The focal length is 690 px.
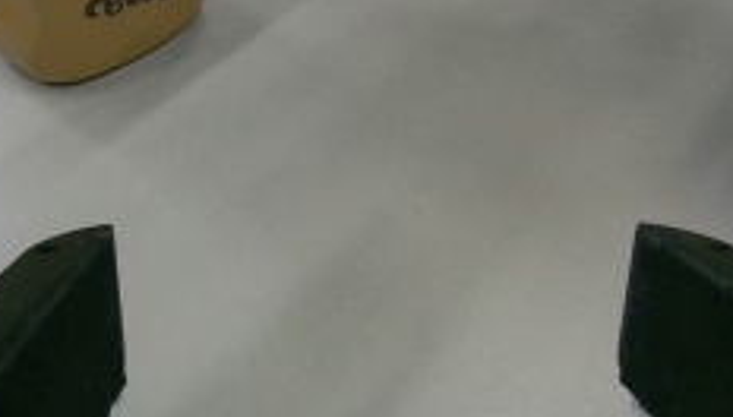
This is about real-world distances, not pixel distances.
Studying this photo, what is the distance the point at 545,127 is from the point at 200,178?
125 millimetres

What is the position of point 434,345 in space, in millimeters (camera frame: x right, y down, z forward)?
(19, 40, 202)

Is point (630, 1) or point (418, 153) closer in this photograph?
point (418, 153)

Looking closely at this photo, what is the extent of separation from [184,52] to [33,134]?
0.063 m

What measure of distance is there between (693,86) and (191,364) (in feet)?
0.717

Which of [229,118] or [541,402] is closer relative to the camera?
[541,402]

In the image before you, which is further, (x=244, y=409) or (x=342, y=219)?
(x=342, y=219)

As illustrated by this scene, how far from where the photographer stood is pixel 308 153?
0.770 feet

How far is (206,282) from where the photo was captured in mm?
203

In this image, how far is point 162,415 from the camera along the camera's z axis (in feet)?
0.588

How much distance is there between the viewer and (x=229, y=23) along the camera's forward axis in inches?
10.43

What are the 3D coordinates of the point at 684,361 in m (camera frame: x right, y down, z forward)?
(0.040, 0.020, 0.090)

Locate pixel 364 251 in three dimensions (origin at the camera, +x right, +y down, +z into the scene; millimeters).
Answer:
(-1, 13, 217)

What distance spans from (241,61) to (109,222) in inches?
3.23

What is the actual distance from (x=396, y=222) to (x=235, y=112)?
70mm

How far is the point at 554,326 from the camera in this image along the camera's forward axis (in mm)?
211

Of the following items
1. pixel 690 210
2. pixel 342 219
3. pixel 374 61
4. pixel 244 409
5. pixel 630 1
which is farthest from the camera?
pixel 630 1

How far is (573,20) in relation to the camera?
291 mm

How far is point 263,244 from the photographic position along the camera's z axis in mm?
213

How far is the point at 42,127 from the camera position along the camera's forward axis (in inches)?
8.90

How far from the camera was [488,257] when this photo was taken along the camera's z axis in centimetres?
22.1

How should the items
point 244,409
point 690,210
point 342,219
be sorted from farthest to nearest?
point 690,210, point 342,219, point 244,409

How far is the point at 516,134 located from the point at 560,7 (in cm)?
7.7
